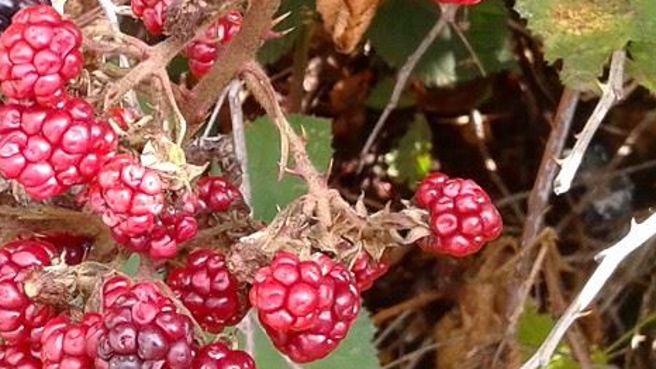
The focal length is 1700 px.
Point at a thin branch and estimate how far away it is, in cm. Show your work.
Pixel: (593, 123)
Edges: (558, 193), (625, 54)
Size in the image = sqrt((625 - 558)^2 + (193 - 54)^2) = 154 px
Real size ≈ 2.4 cm
Depth = focal length * real size / size in the image = 1700 * 2.4 / 154 = 26.5 cm
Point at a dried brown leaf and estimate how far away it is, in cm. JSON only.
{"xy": [347, 4], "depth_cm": 30.1}
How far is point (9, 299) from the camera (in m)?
0.234
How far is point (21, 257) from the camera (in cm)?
23.6
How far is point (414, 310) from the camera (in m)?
0.400
